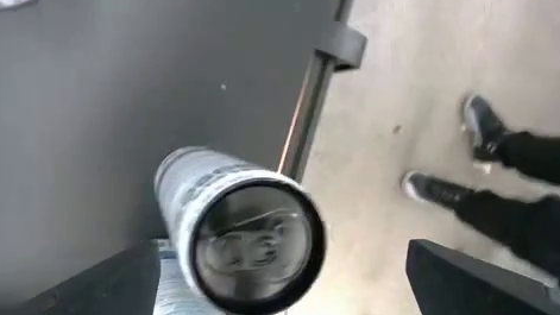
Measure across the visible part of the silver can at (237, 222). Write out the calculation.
Actual size ≈ 5.6 cm
Edges: (210, 299), (257, 167)
Size in pixels = √((257 − 210)² + (299 − 167)²) = 140 px
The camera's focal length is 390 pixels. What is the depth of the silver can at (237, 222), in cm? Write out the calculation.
Depth = focal length × actual size / size in pixels = 390 × 5.6 / 140 = 15.6 cm
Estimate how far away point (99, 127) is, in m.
0.269
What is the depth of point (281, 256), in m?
0.163
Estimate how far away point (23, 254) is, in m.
0.268
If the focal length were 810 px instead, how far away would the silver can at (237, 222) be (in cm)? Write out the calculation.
Depth = focal length × actual size / size in pixels = 810 × 5.6 / 140 = 32.4 cm
